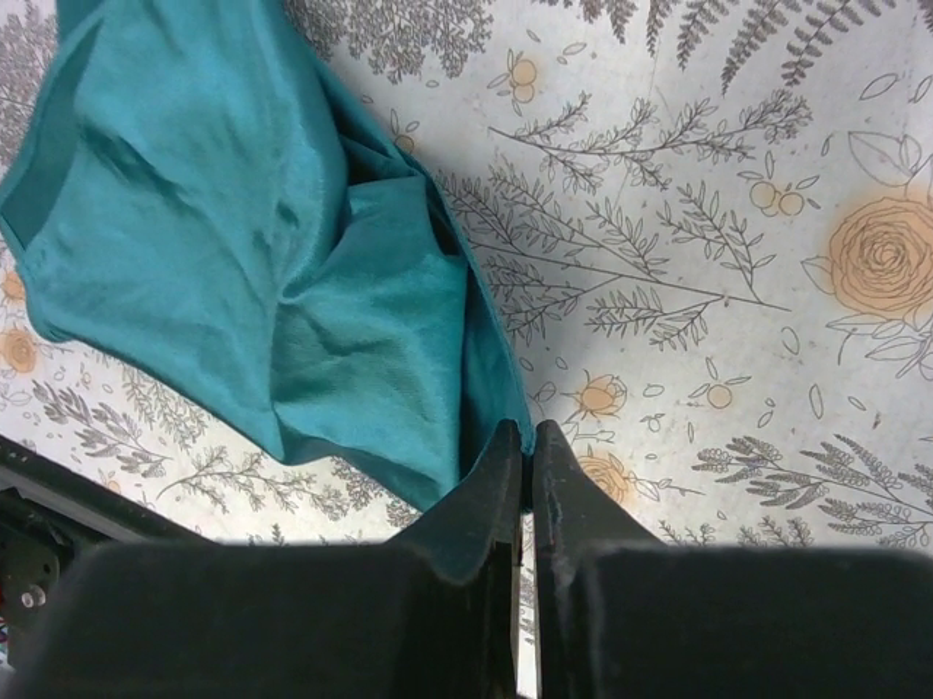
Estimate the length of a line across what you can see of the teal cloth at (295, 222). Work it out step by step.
True size ≈ 16.1 cm
Edge pixels: (200, 404), (358, 103)
Size in the image = √((358 - 200)² + (404 - 103)²) = 340 px
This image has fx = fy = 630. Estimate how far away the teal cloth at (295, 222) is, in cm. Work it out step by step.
Depth = focal length · true size / size in the image = 630 · 16.1 / 340 = 29.8 cm
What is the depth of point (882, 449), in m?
0.229
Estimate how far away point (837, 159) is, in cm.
21.9
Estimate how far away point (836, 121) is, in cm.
21.7
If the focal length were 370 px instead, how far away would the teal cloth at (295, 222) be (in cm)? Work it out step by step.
Depth = focal length · true size / size in the image = 370 · 16.1 / 340 = 17.5 cm
